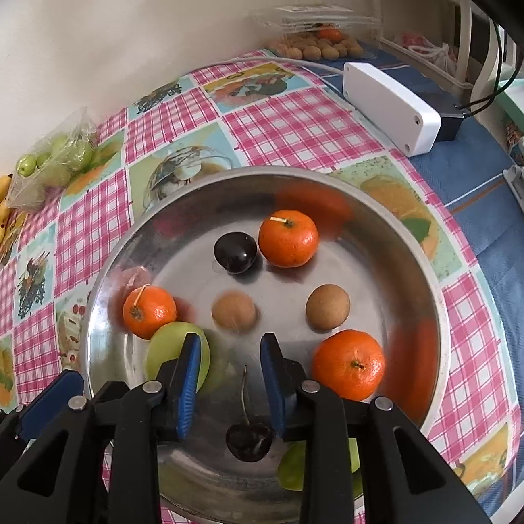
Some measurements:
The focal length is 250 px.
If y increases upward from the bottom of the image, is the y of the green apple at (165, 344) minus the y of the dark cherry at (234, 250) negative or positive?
negative
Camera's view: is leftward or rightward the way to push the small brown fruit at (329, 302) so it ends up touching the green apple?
leftward
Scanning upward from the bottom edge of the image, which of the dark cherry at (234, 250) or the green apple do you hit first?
the green apple
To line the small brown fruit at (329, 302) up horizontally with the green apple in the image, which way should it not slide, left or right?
right
